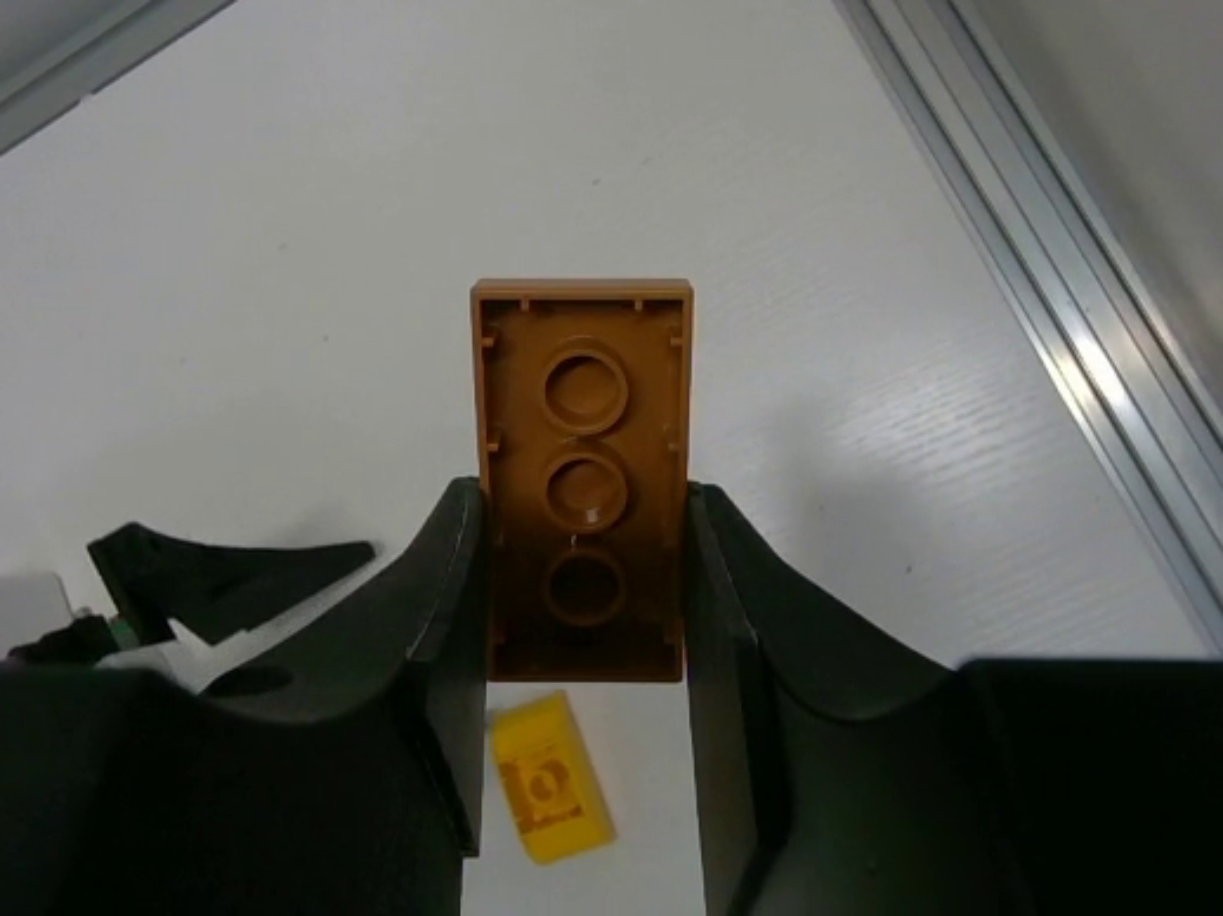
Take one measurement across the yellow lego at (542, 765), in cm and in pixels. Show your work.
Physical size ≈ 6.1 cm
Opposite edges: (520, 704), (575, 853)
Size in the image = √((575 − 520)² + (853 − 704)²) = 159 px
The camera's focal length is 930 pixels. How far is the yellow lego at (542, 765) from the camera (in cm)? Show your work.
Depth = focal length × physical size / size in the image = 930 × 6.1 / 159 = 35.7 cm
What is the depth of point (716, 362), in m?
0.395
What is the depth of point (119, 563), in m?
0.311
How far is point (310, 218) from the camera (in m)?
0.460
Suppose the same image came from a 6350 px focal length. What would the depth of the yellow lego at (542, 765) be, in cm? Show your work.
Depth = focal length × physical size / size in the image = 6350 × 6.1 / 159 = 243.6 cm
